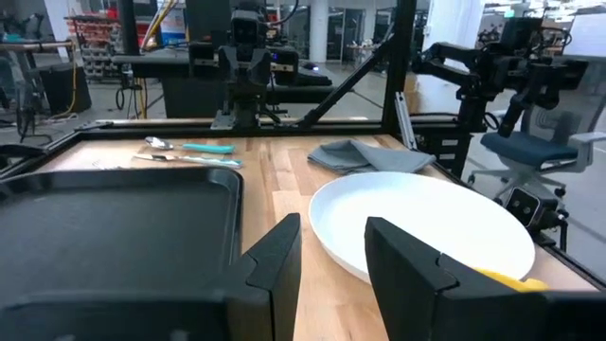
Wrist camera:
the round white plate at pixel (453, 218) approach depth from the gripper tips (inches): 10.4
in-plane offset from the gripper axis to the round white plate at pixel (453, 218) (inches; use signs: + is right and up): [7.2, -5.4]
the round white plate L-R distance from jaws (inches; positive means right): 7.2
